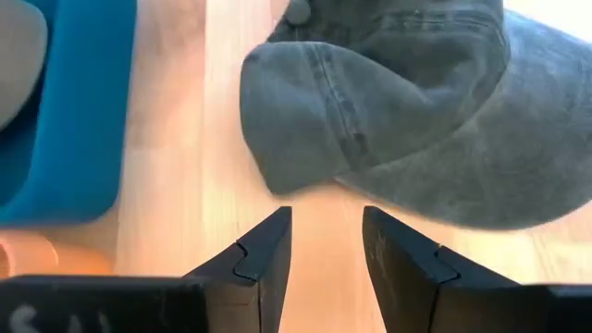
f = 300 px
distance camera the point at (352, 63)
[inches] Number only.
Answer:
6
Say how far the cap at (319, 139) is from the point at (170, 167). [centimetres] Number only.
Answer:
9
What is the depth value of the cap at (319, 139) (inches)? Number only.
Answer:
6
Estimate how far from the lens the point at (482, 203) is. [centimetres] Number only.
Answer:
16
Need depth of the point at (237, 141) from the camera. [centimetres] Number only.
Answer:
18
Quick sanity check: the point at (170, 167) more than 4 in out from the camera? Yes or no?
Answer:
Yes
